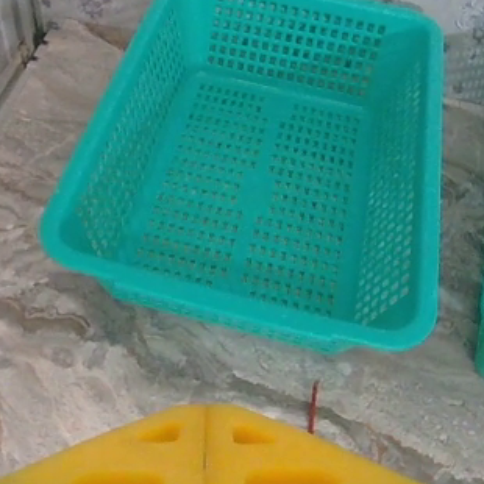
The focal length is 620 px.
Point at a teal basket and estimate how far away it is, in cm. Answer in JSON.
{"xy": [252, 183], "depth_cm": 56.7}
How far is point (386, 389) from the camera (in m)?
0.460
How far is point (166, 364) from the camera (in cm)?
46.3
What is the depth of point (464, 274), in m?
0.526
